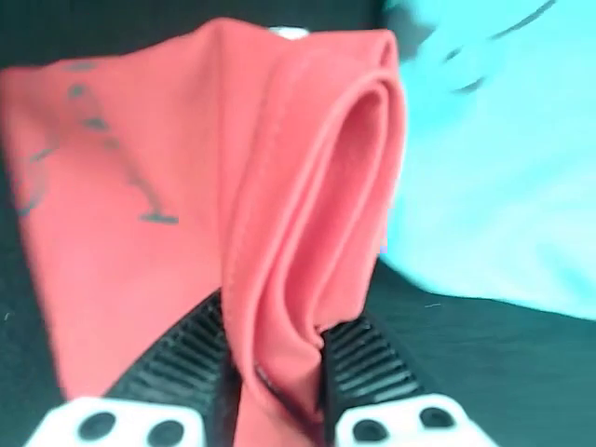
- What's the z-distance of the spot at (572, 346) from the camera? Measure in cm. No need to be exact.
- 19 cm
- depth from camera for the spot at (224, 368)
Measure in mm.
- 92 mm
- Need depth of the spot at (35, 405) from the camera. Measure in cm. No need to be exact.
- 21 cm
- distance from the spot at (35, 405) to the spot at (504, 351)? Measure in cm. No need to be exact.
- 23 cm
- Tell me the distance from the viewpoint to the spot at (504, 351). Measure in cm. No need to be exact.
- 20 cm
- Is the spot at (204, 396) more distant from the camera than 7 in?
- No
